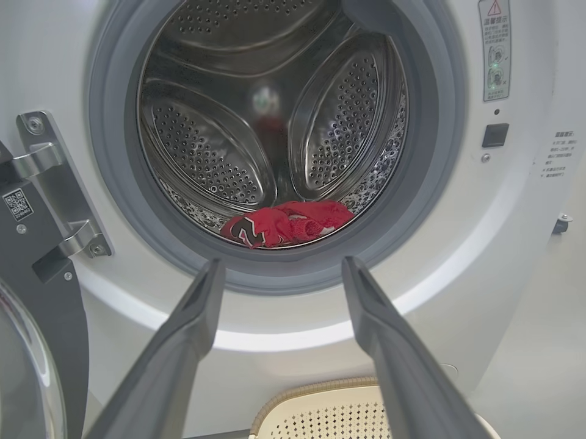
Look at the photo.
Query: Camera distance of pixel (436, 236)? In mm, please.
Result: Approximately 321 millimeters.
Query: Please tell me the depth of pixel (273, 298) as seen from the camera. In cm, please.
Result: Somewhere near 33.8 centimeters.
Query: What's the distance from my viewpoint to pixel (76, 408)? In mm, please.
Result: Roughly 227 millimeters.
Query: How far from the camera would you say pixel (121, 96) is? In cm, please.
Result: 21.1 centimeters, roughly.
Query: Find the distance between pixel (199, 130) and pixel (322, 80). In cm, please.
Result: The distance is about 23.5 centimeters.
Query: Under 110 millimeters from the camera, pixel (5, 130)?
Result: No.
